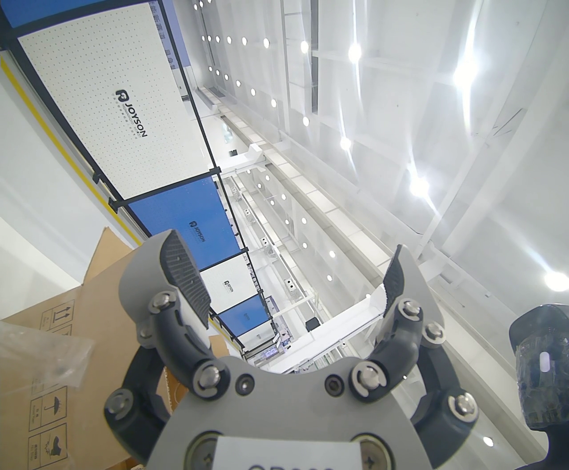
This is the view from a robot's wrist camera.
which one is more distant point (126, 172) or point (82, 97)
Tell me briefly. Point (126, 172) is further away.
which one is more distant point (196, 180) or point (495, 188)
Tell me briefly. Point (495, 188) is further away.
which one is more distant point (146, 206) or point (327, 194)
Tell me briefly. Point (327, 194) is further away.
